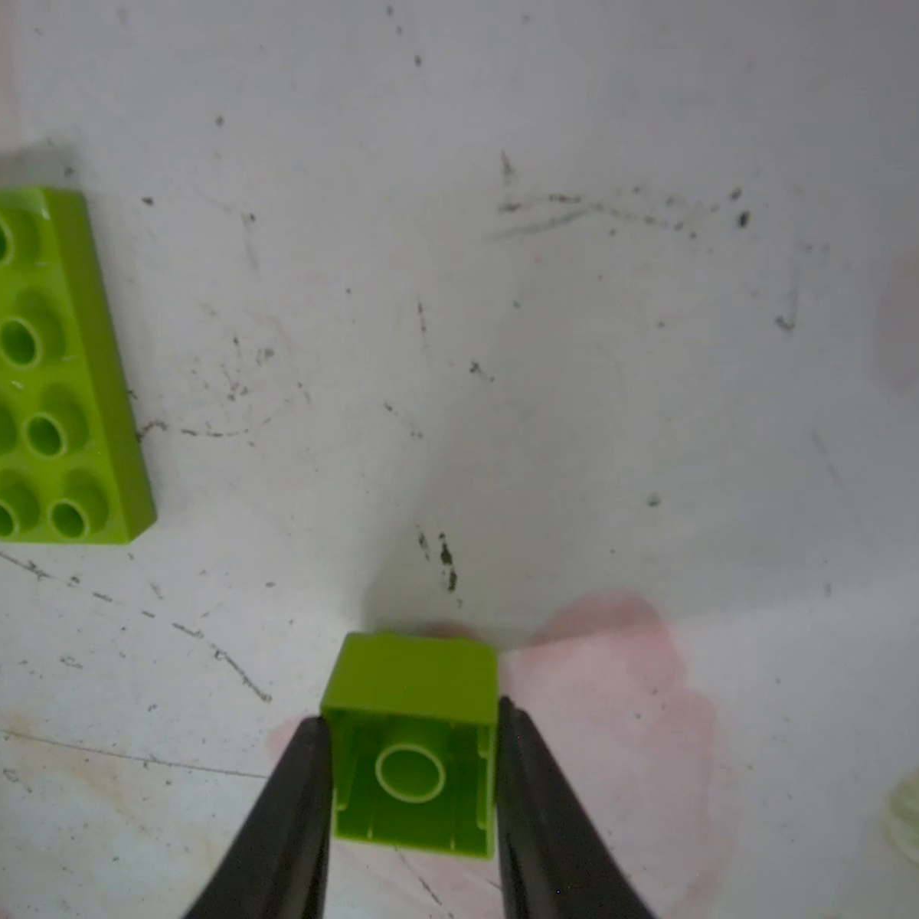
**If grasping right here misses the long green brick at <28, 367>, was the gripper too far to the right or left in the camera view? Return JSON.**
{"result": "right"}

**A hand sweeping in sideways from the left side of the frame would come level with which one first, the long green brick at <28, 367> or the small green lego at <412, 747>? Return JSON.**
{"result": "the long green brick"}

